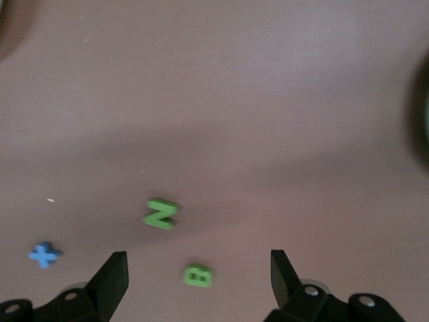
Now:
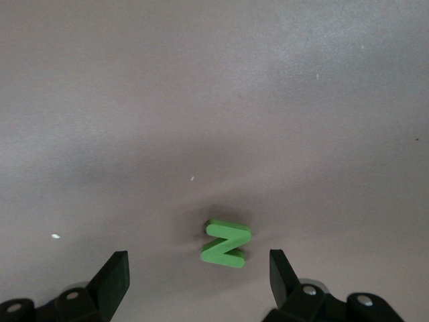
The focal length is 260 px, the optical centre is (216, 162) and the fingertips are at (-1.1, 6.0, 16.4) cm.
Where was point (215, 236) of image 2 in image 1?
[153, 208]
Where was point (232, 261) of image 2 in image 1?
[163, 225]
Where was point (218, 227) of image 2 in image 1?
[155, 203]
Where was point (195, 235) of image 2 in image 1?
[141, 206]
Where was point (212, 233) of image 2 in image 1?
[151, 206]
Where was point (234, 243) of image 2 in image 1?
[165, 214]
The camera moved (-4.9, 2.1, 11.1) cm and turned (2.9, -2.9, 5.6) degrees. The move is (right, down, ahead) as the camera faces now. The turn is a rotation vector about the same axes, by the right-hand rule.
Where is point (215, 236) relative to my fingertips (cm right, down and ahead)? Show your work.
Same point in image 1: (153, 208)
Lens distortion: small
Corrected for the turn = (153, 208) rotated by (-2.9, 2.9, -5.6) degrees = (172, 226)
Parallax in x = 172 - 215 = -43 px
Pixels from centre = 172 - 216 = -44 px
Depth = (focal length × move right - pixels from centre × move ahead) / parallax = (260 × (-4.9) - (-44) × 11.1) / (-43) = (-1274 - (-488.4)) / (-43) = -785.6 / (-43) = 18.3 cm
Right of the camera = (x - centre x) × depth / focal length = (215 - 216) × 18.3 / 260 = -0.1 cm
Down from the camera = (y - centre y) × depth / focal length = (236 - 162) × 18.3 / 260 = 5.2 cm
From the fingertips = (right, down, depth) - fingertips = (-0.1, 5.2, 18.3) - (-1.1, 6.0, 16.4) = (1.0, -0.8, 1.9) cm
Between the fingers? no
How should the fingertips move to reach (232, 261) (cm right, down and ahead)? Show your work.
Same point in image 1: (163, 225)
Lens distortion: small
Corrected for the turn = (163, 225) rotated by (-2.9, 2.9, -5.6) degrees = (183, 243)
Parallax in x = 183 - 232 = -49 px
Pixels from centre = 183 - 216 = -33 px
Depth = (focal length × move right - pixels from centre × move ahead) / parallax = (260 × (-4.9) - (-33) × 11.1) / (-49) = (-1274 - (-366.3)) / (-49) = -907.7 / (-49) = 18.5 cm
Right of the camera = (x - centre x) × depth / focal length = (232 - 216) × 18.5 / 260 = 1.1 cm
Down from the camera = (y - centre y) × depth / focal length = (261 - 162) × 18.5 / 260 = 7.0 cm
From the fingertips = (right, down, depth) - fingertips = (1.1, 7.0, 18.5) - (-1.1, 6.0, 16.4) = (2.2, 1.0, 2.1) cm
Between the fingers? no
